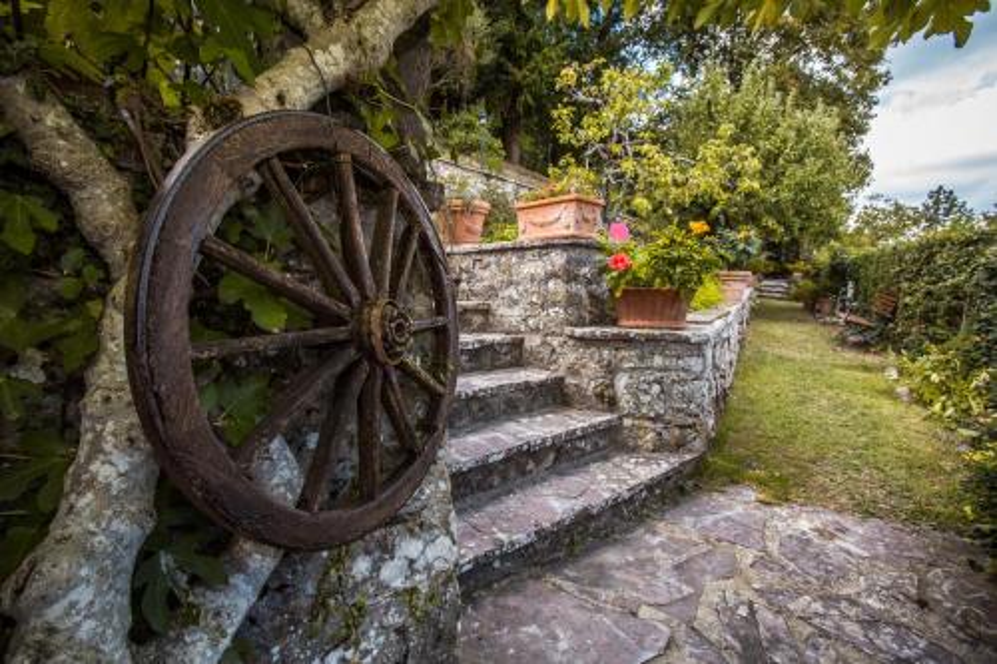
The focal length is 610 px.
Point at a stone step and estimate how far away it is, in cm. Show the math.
Location: (563, 511)
Opposite edges: (461, 555), (700, 455)
Span in pixels = √((700 − 461)² + (555 − 455)²) = 259 px
Physical span ≈ 94.5 cm
Distance from the camera = focal length × physical span ÷ span in pixels = 610 × 94.5 ÷ 259 = 222.6 cm
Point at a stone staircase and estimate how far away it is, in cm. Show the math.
Location: (537, 461)
Opposite edges: (459, 304), (589, 539)
Span in pixels = √((589 − 459)² + (539 − 304)²) = 269 px
Physical span ≈ 107.4 cm
Distance from the camera = focal length × physical span ÷ span in pixels = 610 × 107.4 ÷ 269 = 243.5 cm
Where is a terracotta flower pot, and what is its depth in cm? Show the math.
Location: (559, 216)
Opposite edges: (517, 220), (601, 212)
Span in pixels = √((601 − 517)² + (220 − 212)²) = 84 px
Physical span ≈ 49.3 cm
Distance from the camera = focal length × physical span ÷ span in pixels = 610 × 49.3 ÷ 84 = 358.0 cm
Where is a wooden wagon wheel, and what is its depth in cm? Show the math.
Location: (337, 347)
Opposite edges: (278, 112), (318, 547)
Span in pixels = √((318 − 278)² + (547 − 112)²) = 437 px
Physical span ≈ 92.7 cm
Distance from the camera = focal length × physical span ÷ span in pixels = 610 × 92.7 ÷ 437 = 129.4 cm
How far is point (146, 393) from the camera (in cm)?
104.6
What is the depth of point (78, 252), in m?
1.171
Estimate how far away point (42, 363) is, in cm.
116.3
